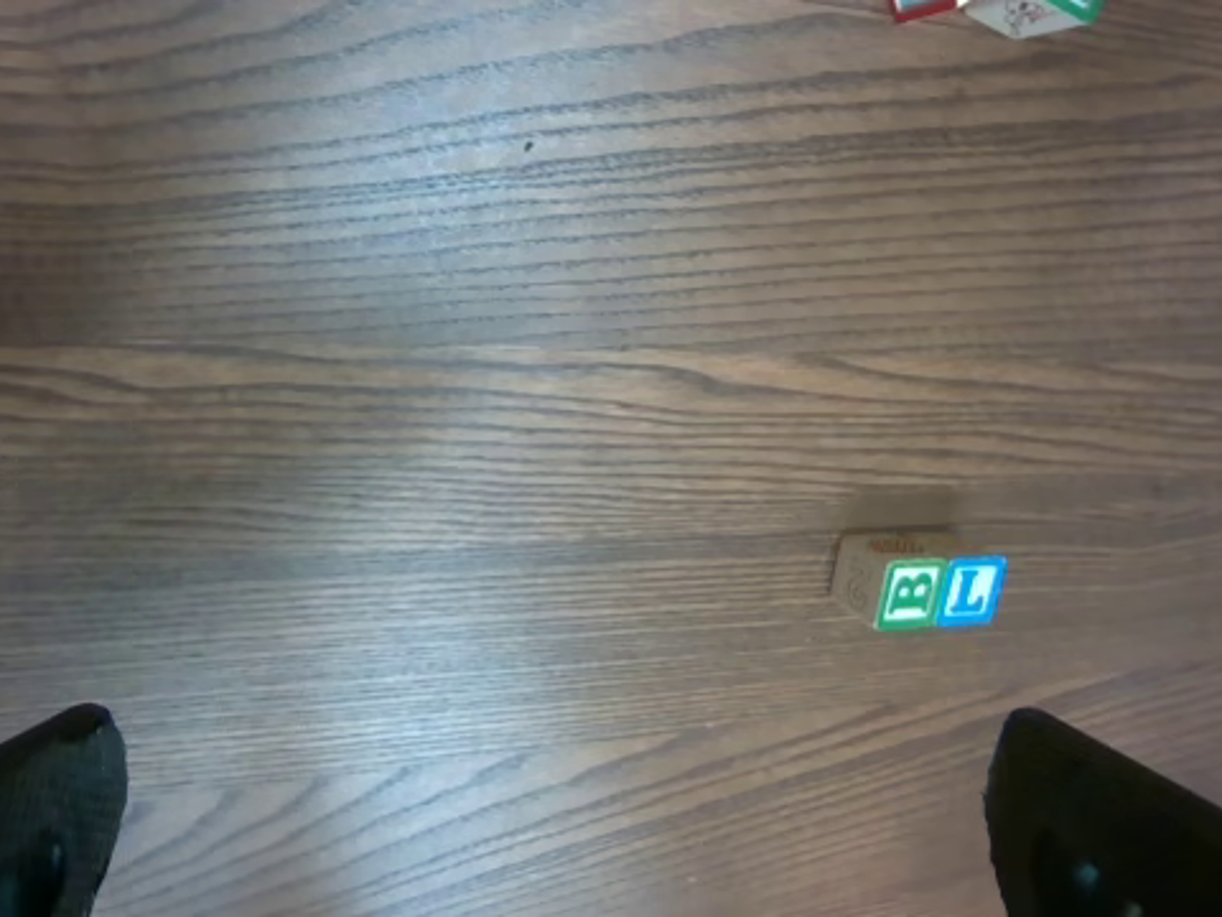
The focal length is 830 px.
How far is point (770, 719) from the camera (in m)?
0.368
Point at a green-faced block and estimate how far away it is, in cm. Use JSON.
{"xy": [915, 574], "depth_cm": 32.5}
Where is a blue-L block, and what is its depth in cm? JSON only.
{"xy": [978, 574], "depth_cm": 33.2}
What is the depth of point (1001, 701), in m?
0.411
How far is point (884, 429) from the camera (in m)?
0.341
